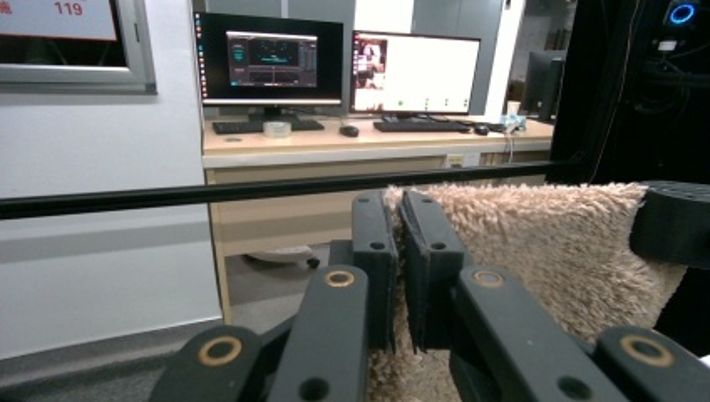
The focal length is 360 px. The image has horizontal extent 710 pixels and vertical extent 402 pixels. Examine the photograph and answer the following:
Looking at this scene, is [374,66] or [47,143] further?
[374,66]

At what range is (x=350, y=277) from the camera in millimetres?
72

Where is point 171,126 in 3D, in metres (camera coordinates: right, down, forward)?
(-0.550, -0.224, 1.083)

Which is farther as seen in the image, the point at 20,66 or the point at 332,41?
the point at 332,41

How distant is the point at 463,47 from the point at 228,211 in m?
1.265

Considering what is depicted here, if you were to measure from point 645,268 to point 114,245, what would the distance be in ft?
4.445

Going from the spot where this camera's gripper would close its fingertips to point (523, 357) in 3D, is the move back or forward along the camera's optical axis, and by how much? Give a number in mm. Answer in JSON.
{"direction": "back", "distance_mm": 62}

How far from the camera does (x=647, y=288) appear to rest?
115 mm

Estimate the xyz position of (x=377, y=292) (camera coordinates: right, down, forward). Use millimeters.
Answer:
(5, 20, 81)

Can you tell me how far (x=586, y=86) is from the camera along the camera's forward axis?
1269 mm

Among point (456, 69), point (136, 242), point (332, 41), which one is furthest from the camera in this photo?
point (456, 69)

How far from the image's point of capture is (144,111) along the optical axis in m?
1.042

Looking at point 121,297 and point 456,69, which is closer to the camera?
point 121,297

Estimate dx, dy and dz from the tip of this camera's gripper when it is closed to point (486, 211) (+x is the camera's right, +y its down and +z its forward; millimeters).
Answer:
(32, -4, 2)

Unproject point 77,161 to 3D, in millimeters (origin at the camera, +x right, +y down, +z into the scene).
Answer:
(-787, -113, 1021)

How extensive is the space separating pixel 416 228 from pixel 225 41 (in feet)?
5.121

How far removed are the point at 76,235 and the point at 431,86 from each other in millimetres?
1501

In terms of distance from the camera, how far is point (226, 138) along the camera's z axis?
4.213 feet

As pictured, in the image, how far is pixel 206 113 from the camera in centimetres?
153.7

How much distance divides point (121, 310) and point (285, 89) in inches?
41.17

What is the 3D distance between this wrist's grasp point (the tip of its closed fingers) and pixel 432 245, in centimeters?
3.5

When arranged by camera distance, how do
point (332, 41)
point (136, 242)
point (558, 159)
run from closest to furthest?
point (136, 242) < point (558, 159) < point (332, 41)

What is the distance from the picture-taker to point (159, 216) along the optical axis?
1175mm

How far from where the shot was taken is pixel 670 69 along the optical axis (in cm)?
119.2

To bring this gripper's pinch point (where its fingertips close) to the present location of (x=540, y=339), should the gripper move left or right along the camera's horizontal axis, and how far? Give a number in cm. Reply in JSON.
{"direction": "right", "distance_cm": 1.9}

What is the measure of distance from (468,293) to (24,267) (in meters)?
1.453

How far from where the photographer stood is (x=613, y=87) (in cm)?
123.6
